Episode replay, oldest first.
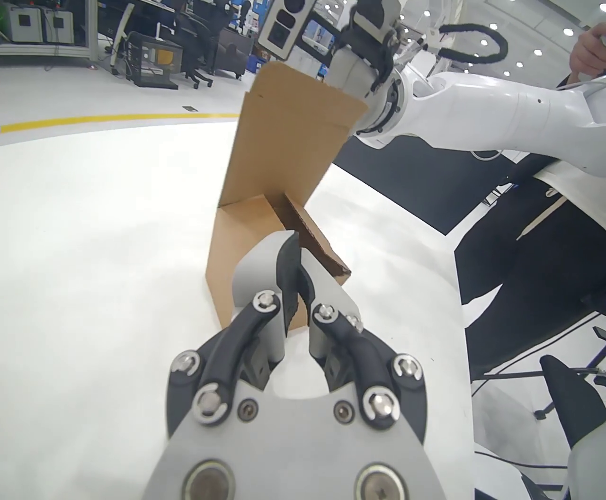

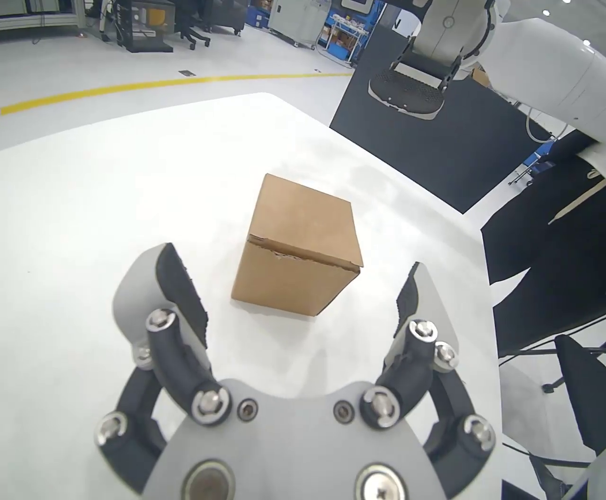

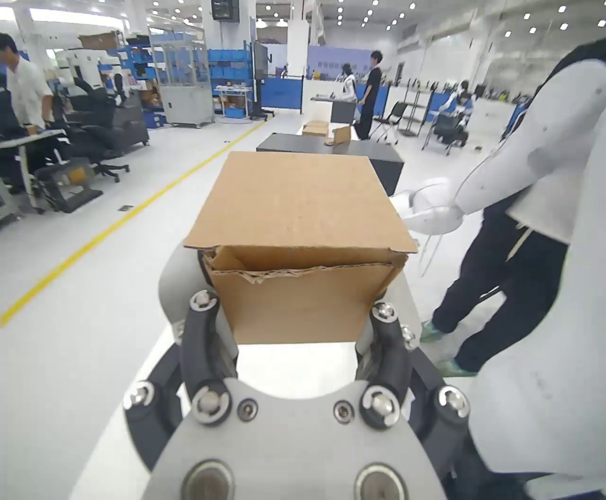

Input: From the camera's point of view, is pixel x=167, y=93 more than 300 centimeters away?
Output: Yes.
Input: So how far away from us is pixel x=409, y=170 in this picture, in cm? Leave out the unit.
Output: 369.0
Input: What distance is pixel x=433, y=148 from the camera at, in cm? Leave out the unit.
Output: 487.7
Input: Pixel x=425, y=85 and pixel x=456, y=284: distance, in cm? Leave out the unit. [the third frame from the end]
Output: 32.1
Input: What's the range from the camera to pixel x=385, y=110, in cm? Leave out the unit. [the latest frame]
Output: 622.3
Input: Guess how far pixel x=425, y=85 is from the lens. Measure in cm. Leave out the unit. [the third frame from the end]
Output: 26.4
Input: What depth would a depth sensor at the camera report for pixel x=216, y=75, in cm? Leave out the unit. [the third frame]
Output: 596.7
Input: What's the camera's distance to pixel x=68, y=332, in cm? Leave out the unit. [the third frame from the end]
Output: 15.0
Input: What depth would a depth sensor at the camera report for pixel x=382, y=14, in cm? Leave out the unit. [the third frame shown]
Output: 575.8
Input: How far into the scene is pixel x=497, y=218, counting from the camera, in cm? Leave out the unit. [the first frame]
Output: 61.5
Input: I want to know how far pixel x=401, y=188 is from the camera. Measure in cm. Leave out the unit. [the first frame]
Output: 103.6
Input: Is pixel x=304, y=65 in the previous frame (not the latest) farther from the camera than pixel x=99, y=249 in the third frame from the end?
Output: Yes.
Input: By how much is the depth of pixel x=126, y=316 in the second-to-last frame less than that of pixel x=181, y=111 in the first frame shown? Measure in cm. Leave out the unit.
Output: 199.3
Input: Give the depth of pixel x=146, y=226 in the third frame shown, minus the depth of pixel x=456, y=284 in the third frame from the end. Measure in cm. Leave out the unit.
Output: 166.9
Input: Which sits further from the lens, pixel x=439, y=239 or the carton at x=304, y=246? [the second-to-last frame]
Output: pixel x=439, y=239
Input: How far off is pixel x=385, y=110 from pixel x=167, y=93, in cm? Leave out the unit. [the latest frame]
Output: 560.1
